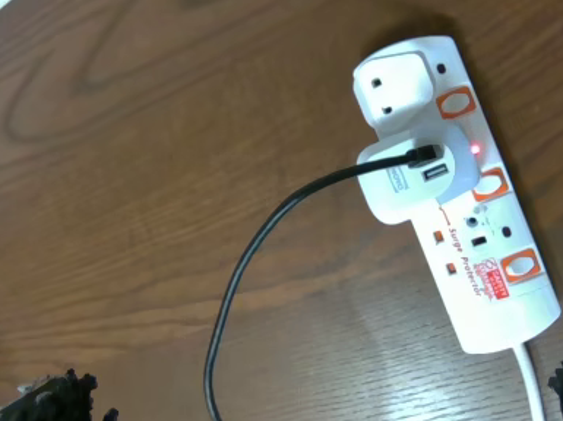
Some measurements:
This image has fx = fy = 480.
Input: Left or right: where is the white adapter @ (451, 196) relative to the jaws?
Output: I'd say right.
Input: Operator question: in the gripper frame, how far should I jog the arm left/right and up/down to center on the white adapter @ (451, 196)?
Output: Move 8.1cm right and 2.7cm down.
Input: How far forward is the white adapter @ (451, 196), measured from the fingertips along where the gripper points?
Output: Something like 18.4cm.
